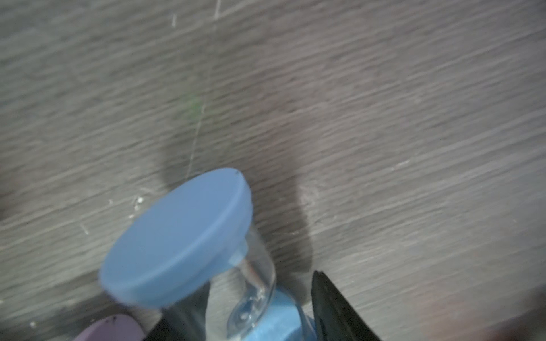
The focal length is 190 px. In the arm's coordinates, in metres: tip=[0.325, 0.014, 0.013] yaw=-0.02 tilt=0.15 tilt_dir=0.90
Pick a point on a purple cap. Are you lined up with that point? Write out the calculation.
Purple cap: at (109, 327)
Spot straight below the gripper: (266, 267)
Gap right in the image ≈ -0.075 m
Gap up in the image ≈ -0.014 m
Image right, in the arm's axes = (cos(yaw), sin(yaw)) = (cos(-0.02), sin(-0.02)) = (1.000, -0.020)
Image up, in the arm's axes = (-sin(yaw), cos(yaw)) = (0.020, 1.000)
Move = gap right × image right + gap up × image up = -0.075 × (1.000, -0.020) + (-0.014) × (0.020, 1.000) = (-0.075, -0.013) m
Target = tip + move = (0.325, 0.014) + (-0.075, -0.013) = (0.250, 0.001) m
Length of the move = √((-0.075)² + (-0.013)²) = 0.076 m
Lined up (within 0.02 m)? 0.076 ≥ 0.02, so no
